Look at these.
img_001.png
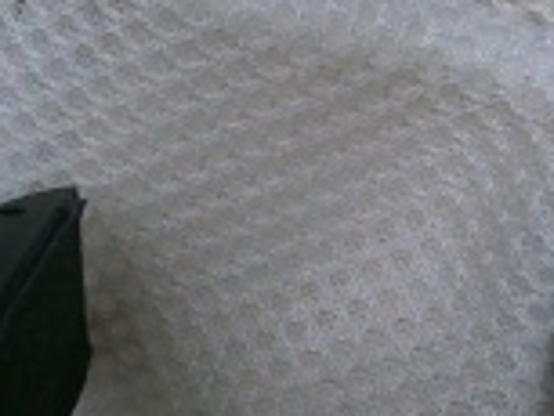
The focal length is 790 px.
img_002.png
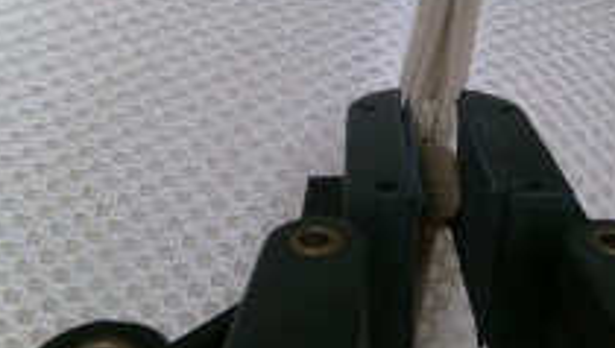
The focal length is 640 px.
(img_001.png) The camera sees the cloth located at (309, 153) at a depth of 10.1 centimetres.
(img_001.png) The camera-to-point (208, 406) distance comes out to 9.9 centimetres.
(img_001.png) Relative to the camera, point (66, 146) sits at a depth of 10.7 centimetres.
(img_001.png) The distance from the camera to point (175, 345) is 10.1 centimetres.
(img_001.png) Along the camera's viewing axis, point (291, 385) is 9.7 centimetres out.
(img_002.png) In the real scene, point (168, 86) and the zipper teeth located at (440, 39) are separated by 6.2 centimetres, point to point.
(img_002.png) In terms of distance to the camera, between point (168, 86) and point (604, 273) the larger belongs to point (168, 86).
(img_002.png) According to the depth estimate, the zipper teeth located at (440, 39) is 14.5 centimetres from the camera.
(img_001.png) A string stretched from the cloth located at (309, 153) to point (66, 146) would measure 3.3 centimetres.
